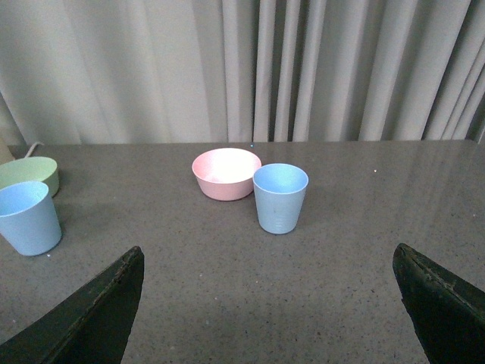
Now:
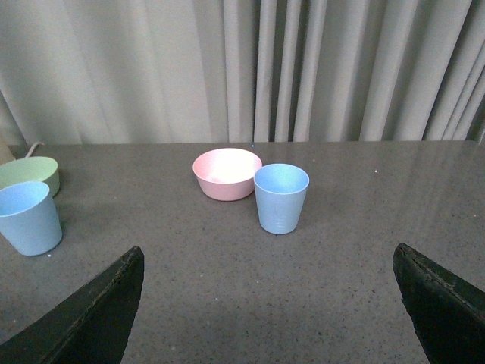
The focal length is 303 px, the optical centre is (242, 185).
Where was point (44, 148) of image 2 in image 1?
[43, 148]
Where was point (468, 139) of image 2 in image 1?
[468, 138]
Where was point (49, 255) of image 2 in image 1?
[48, 256]
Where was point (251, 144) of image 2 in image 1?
[251, 144]
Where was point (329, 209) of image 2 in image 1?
[328, 209]
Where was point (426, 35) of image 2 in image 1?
[425, 35]
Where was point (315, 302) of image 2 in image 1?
[314, 302]
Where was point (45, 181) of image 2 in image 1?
[44, 181]
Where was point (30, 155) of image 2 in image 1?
[30, 155]
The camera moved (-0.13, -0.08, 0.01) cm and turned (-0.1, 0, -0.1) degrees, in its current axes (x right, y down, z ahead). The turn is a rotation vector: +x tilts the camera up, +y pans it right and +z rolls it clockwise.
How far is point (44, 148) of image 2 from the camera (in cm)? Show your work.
Same point in image 1: (43, 148)
Lens distortion: small
Without the rotation = (43, 148) rotated by (0.1, 0, 0.1) degrees = (43, 147)
Parallax in x = 43 − 44 = -1 px, too small to triangulate
Estimated depth ≈ 70.0 cm
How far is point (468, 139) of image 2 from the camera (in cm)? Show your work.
Same point in image 1: (468, 138)
Lens distortion: small
Without the rotation = (468, 138) rotated by (0.1, 0, 0.1) degrees = (468, 138)
Parallax in y = 138 − 139 = -1 px, too small to triangulate
Estimated depth ≈ 70.3 cm
